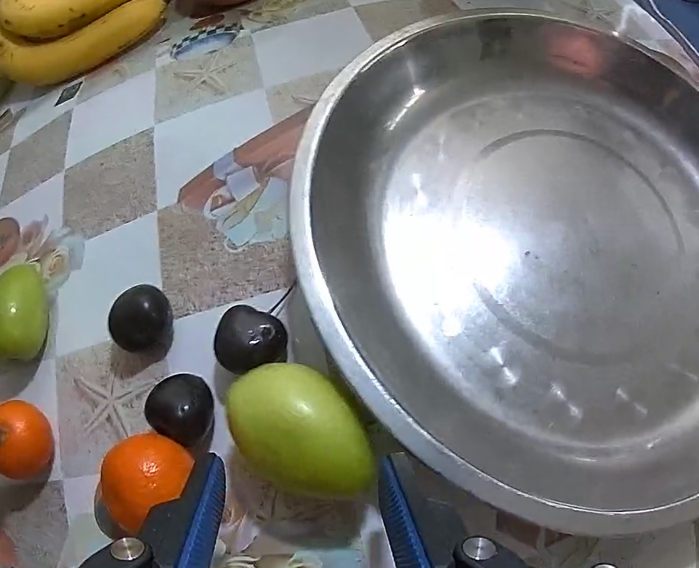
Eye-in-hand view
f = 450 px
<question>Which has the larger distance to the camera, the dark plum located at column 179, row 408 or the steel bowl located at column 555, row 259?
a) the dark plum
b) the steel bowl</question>
<answer>b)</answer>
<question>Figure out whether the surface at column 314, row 423 or the surface at column 344, row 174 is nearer the camera.
a) the surface at column 344, row 174
b) the surface at column 314, row 423</question>
<answer>b)</answer>
<question>Need to know if the green mango located at column 301, row 430 is further from the camera than the surface at column 656, row 324.
a) Yes
b) No</question>
<answer>b)</answer>
